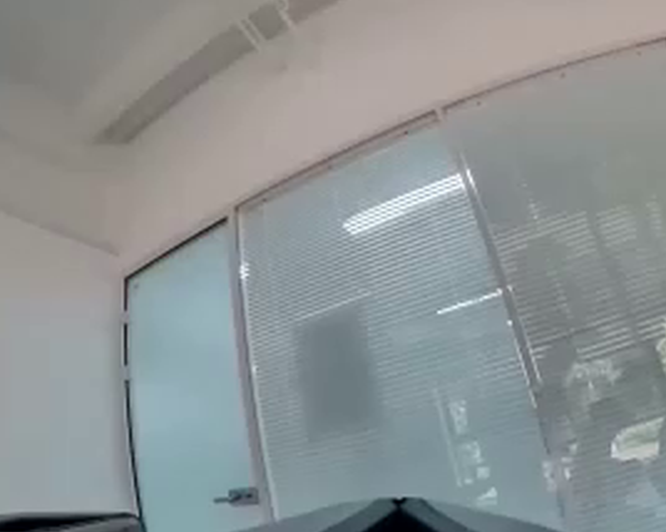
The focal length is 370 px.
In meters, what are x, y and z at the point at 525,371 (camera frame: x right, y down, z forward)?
(0.543, 0.292, 0.938)

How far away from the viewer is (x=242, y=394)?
4.688ft

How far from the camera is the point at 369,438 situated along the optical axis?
1119 mm

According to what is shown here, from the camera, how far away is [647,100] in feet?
3.231

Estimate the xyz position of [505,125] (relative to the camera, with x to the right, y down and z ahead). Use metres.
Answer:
(0.596, -0.524, 1.238)

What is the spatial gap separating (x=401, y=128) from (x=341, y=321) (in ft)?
2.637

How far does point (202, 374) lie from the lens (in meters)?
1.598

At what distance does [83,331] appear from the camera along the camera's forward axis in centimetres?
193.3

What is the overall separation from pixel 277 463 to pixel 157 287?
3.886 feet

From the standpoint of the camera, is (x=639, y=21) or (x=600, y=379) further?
(x=639, y=21)

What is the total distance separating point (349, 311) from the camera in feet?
4.322

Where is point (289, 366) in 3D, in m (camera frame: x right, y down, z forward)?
(-0.169, 0.369, 1.374)

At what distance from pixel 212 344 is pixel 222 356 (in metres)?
0.093

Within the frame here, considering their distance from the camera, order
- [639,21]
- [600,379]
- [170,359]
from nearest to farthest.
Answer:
[600,379] → [639,21] → [170,359]

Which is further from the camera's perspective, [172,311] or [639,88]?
[172,311]

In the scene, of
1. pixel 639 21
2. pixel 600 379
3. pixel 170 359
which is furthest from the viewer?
pixel 170 359

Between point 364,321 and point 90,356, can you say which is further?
point 90,356

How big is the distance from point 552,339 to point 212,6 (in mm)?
2191

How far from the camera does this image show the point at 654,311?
0.792 metres

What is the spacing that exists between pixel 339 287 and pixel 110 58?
1.944m

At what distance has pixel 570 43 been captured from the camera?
1212 millimetres

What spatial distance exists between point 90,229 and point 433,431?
8.413ft

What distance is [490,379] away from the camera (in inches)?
38.80
